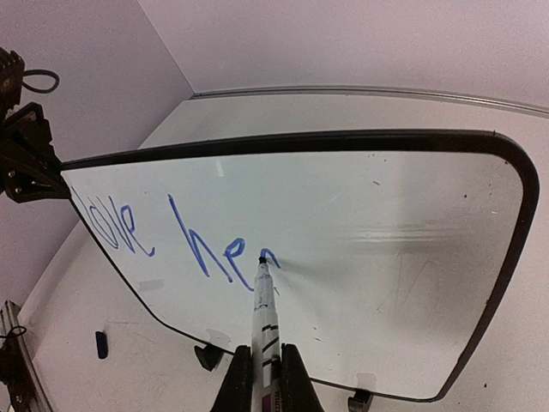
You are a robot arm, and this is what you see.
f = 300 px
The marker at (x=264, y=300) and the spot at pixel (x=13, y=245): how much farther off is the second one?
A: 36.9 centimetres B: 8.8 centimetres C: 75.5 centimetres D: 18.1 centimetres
A: 36.9 centimetres
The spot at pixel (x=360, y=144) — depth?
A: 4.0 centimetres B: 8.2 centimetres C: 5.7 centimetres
B: 8.2 centimetres
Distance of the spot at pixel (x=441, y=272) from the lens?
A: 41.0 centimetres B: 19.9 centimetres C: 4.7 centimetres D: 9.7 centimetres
D: 9.7 centimetres
